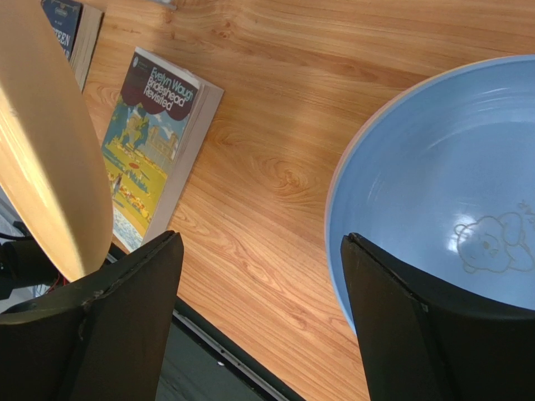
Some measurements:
Are the gripper fingertips closer than 0.079 m to the blue plate at [478, 150]? Reply YES or NO.
=> NO.
